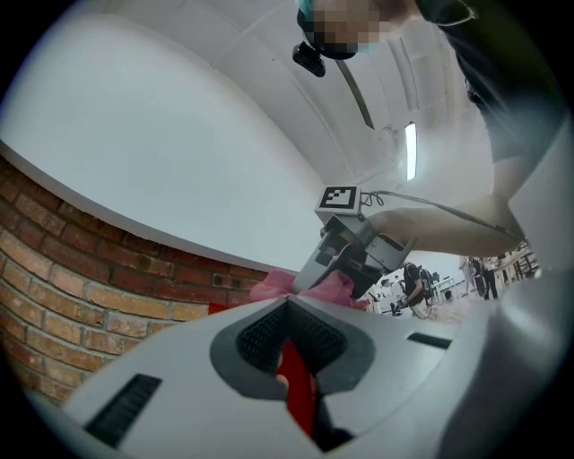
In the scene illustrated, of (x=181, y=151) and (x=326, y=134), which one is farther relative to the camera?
(x=326, y=134)

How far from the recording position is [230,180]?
0.475 m

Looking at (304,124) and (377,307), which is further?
(377,307)

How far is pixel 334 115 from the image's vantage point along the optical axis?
4.742 feet

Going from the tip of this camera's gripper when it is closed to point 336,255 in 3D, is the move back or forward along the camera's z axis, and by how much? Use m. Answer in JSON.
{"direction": "forward", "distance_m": 0.064}

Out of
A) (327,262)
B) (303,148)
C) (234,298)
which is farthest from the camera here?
(303,148)

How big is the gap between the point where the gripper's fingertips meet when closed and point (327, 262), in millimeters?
77

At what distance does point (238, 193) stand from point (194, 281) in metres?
0.349

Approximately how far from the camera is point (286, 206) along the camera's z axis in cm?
76.4

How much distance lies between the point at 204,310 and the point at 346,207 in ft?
1.592

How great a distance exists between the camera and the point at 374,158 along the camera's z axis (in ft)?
6.630

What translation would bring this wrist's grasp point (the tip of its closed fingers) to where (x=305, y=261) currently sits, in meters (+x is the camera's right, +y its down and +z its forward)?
(0.102, 0.109, 0.587)

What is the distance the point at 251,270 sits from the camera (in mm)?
574

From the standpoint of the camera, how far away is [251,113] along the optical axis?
3.086 feet

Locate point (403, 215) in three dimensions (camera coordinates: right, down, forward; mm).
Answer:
(175, -23, 160)

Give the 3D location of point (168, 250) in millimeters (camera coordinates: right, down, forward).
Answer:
(-362, 61, 339)

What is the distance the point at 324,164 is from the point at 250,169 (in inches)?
72.70

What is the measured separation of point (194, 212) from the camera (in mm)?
318

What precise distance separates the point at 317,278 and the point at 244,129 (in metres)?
0.951

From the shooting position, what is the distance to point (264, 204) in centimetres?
59.2

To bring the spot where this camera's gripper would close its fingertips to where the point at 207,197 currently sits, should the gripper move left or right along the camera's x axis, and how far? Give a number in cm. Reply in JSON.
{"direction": "left", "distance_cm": 24.1}

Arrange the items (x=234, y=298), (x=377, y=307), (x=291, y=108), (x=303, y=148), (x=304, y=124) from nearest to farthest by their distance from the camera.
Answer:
(x=234, y=298)
(x=291, y=108)
(x=304, y=124)
(x=303, y=148)
(x=377, y=307)

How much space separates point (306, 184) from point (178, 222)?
1.227 m

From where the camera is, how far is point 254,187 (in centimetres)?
57.9

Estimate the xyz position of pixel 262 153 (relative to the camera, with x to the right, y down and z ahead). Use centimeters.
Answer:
(-14.3, -49.6, 78.6)

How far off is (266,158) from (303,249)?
2.051 feet

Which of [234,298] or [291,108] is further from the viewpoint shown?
[291,108]
